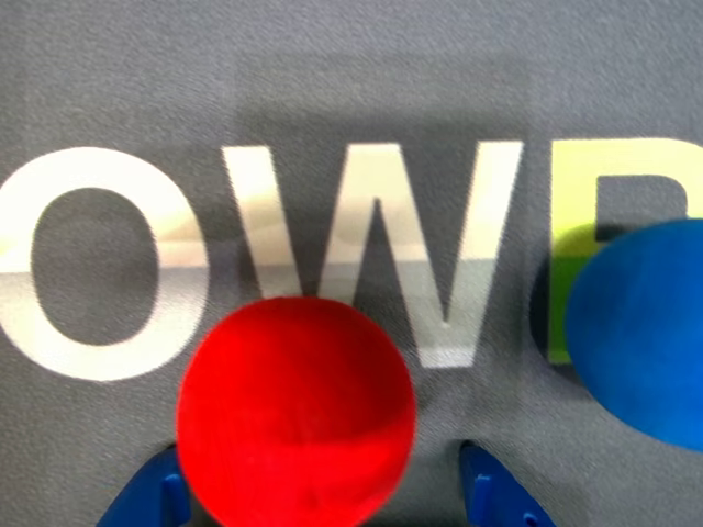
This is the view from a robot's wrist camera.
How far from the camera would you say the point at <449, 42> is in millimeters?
Roughly 64 millimeters.

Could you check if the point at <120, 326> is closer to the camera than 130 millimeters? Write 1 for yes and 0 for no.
1

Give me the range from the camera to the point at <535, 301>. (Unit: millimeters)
Roughly 67 millimeters.

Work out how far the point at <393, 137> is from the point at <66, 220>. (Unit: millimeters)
Roughly 57 millimeters.

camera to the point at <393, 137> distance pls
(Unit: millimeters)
Roughly 65 millimeters.

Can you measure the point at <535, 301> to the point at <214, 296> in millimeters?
Roughly 56 millimeters.

